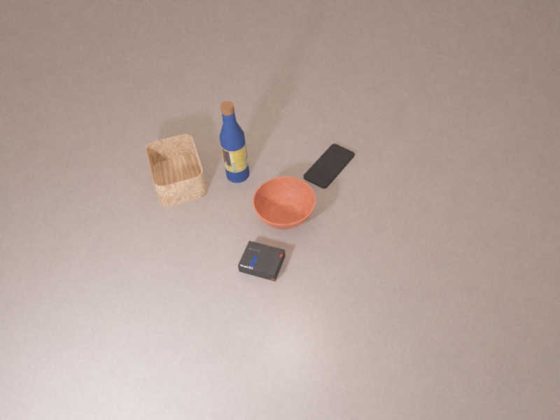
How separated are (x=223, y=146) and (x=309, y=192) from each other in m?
0.233

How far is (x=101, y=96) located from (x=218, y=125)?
1.261ft

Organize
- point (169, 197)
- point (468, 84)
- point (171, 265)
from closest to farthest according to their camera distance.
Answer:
point (171, 265)
point (169, 197)
point (468, 84)

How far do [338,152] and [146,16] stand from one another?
0.921m

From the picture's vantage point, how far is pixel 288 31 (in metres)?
1.817

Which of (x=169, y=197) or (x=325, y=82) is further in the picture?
(x=325, y=82)

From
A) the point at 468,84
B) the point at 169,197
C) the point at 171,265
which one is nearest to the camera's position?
the point at 171,265

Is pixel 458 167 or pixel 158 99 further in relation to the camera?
pixel 158 99

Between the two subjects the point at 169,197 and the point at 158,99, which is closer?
the point at 169,197

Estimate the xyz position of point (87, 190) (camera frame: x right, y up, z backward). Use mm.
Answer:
(-492, 49, -1427)

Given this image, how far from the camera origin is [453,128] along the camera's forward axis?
59.17 inches

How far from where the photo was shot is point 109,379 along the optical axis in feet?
3.640

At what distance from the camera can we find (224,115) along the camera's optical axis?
4.144 feet

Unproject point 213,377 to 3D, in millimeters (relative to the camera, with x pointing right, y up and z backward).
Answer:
(-131, -331, -1102)

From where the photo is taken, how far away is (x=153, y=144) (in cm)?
142.3

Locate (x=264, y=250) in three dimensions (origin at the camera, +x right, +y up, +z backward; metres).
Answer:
(-0.035, -0.092, -1.250)

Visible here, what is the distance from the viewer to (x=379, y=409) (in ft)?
3.438

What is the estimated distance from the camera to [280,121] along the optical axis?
155.3 centimetres

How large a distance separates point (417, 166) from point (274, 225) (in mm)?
422

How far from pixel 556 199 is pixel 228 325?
0.833m

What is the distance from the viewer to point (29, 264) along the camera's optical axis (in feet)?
4.238

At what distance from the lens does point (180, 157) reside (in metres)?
1.481

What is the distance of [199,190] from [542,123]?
0.928 m
